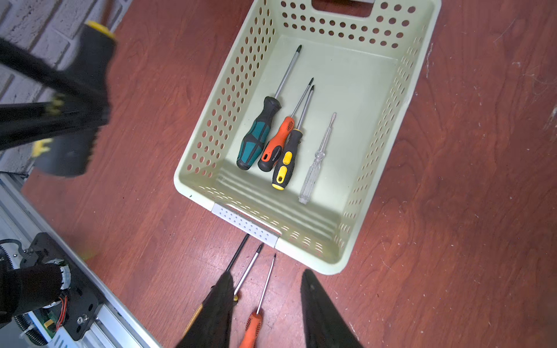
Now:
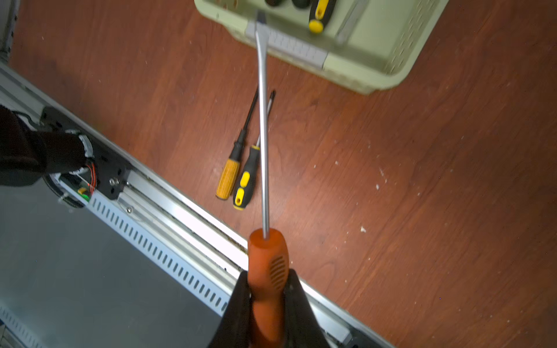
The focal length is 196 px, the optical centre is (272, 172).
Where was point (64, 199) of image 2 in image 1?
[28, 333]
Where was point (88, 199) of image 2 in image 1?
[52, 336]
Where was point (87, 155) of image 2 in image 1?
[63, 287]
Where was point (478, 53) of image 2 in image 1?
[420, 215]
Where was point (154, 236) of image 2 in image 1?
out of view
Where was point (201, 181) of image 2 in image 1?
[170, 322]
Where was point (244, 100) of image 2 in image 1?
[220, 240]
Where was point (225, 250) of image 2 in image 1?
out of view
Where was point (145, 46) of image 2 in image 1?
[140, 186]
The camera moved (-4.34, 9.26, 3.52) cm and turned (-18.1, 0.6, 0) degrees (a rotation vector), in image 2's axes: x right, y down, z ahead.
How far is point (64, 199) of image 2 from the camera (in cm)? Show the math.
Match in image 1: (28, 333)
Lens distortion: small, but non-square pixels can throw off triangulation
Estimated depth ~ 33.7 cm
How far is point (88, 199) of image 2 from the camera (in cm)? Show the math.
Match in image 1: (52, 336)
Lens distortion: small, but non-square pixels can throw off triangulation
Estimated depth ~ 33.7 cm
